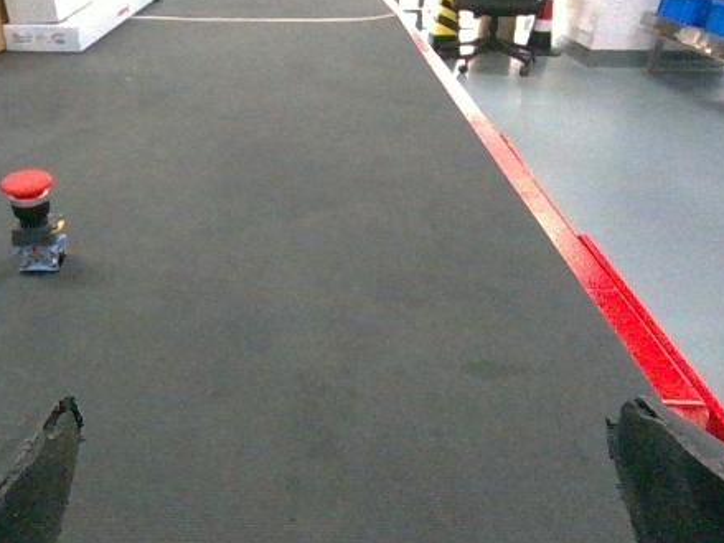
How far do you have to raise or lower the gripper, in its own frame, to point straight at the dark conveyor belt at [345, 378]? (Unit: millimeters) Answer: 213 millimeters down
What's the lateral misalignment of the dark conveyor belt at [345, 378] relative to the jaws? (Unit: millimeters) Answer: 27 millimeters right
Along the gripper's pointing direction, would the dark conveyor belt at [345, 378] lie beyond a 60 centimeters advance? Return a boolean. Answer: False
